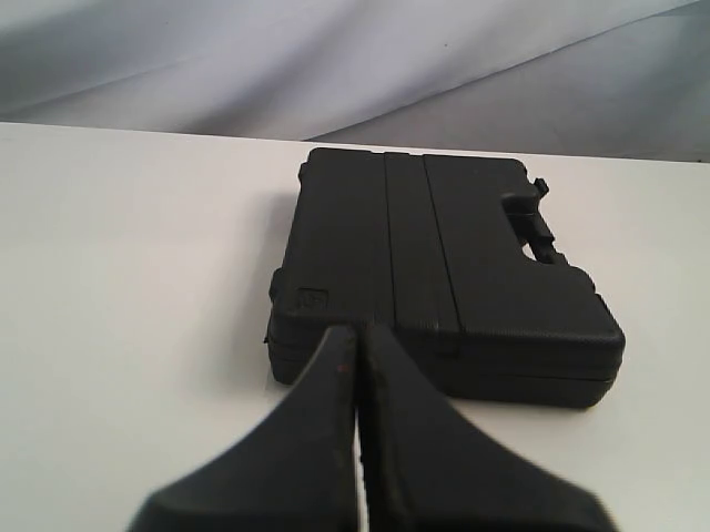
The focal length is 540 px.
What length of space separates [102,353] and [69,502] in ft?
0.35

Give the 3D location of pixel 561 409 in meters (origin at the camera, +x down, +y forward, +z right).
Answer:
(0.107, 0.348, 0.132)

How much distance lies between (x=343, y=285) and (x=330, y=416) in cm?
26.5

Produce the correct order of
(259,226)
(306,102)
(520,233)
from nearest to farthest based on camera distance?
(520,233) → (259,226) → (306,102)

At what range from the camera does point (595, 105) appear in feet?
3.19

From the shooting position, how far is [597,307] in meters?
0.35

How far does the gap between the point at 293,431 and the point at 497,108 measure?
3.177ft

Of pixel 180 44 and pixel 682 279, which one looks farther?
pixel 180 44

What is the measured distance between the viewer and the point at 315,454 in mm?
68

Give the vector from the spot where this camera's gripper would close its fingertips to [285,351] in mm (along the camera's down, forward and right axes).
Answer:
(34, 207, -42)

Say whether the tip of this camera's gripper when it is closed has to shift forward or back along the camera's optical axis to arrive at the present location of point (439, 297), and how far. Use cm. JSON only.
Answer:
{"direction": "forward", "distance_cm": 22.1}

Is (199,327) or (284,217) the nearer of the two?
(199,327)

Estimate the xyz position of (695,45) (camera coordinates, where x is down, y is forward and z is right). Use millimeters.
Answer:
(-326, 919, 570)

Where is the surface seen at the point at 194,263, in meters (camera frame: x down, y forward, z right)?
(0.018, 0.460, -0.133)

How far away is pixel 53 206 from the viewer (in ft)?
1.72

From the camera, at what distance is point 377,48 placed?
90.5 centimetres

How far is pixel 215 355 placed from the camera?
372 mm

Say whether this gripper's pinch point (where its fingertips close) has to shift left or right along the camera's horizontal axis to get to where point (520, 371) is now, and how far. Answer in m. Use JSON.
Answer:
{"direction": "right", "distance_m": 0.099}

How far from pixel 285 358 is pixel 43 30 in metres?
0.82

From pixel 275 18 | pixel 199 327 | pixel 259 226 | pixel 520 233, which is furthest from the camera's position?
pixel 275 18

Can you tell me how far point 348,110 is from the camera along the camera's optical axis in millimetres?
963

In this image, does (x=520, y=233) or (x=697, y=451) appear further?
(x=520, y=233)

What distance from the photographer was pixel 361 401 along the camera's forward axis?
0.10 metres

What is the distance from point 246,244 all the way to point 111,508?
0.814 feet

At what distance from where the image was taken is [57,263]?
449 mm

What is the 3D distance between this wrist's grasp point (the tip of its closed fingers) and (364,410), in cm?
1.8

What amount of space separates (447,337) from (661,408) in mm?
155
